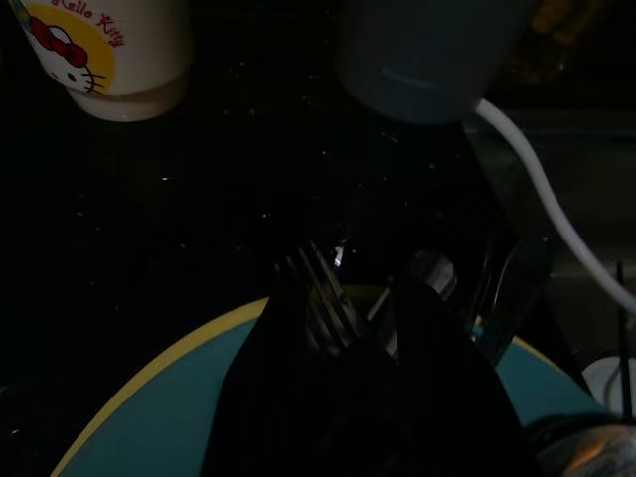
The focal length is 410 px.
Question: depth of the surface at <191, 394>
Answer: 12.0 cm.

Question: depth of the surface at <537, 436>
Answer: 12.8 cm.

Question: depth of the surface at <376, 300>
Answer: 14.1 cm.

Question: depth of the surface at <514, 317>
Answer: 14.2 cm.

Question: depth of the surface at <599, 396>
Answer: 37.1 cm.

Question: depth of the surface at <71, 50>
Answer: 18.3 cm.

